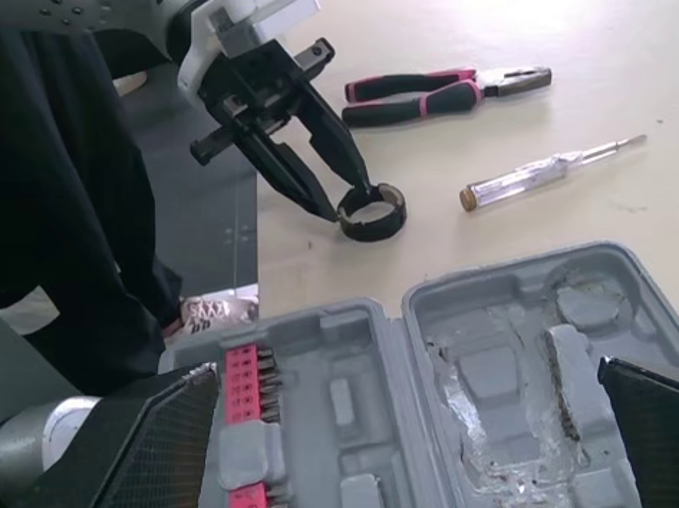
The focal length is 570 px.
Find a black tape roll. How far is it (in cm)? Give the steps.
Location: (384, 227)
Edges: (338, 220), (405, 207)
Apparent size = √((405 − 338)² + (220 − 207)²) = 68 px
True size ≈ 4.0 cm
Depth = focal length × true size ÷ apparent size = 570 × 4.0 ÷ 68 = 33.5 cm
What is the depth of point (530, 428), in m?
0.24
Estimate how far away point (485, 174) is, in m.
0.36
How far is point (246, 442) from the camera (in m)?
0.25
